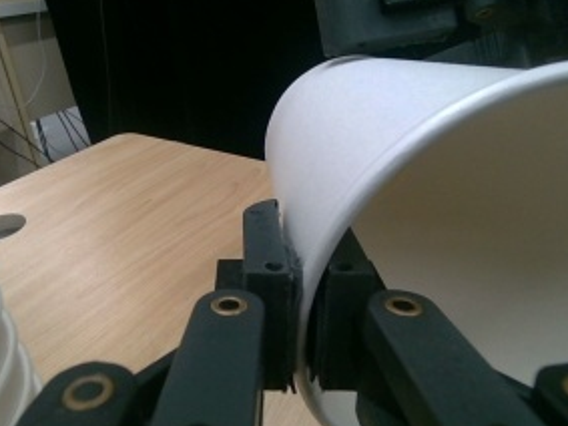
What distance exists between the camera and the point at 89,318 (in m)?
0.30

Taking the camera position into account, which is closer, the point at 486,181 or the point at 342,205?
the point at 342,205

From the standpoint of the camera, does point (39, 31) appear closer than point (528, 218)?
No

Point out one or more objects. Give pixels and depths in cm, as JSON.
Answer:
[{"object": "cup wall", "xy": [418, 222], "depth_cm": 18.0}]

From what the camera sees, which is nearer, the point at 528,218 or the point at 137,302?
the point at 528,218

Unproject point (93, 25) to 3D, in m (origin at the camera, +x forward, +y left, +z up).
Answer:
(1.261, 0.576, 0.567)

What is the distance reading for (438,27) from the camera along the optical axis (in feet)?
0.44

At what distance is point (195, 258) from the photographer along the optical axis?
14.26 inches

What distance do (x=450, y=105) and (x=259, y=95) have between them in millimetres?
1214

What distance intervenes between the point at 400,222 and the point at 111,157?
0.46m

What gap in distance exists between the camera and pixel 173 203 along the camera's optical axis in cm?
44.2

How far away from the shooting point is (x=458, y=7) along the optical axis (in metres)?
0.14

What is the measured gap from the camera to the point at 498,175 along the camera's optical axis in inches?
6.08

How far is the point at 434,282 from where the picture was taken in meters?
0.18

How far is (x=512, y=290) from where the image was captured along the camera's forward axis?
0.526 feet

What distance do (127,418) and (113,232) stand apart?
370 mm

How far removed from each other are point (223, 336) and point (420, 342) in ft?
0.09

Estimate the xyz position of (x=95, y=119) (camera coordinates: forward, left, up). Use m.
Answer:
(1.427, 0.643, 0.318)
